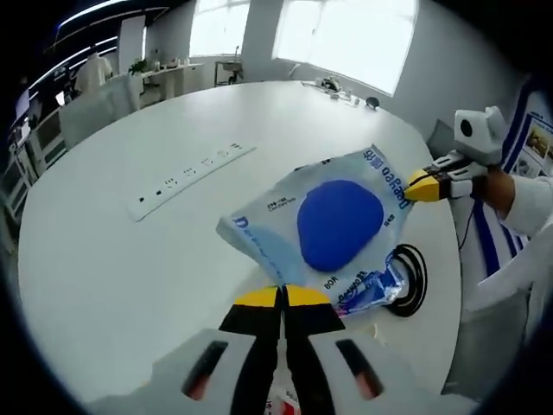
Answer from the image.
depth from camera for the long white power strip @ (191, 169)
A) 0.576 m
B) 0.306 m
B
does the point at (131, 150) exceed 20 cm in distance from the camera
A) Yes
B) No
A
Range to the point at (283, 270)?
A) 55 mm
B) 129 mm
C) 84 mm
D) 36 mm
B
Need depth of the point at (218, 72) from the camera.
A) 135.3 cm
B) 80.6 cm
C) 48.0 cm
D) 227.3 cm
D
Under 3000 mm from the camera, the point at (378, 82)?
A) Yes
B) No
A
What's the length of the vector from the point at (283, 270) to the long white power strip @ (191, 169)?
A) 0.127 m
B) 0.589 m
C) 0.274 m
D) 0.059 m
C
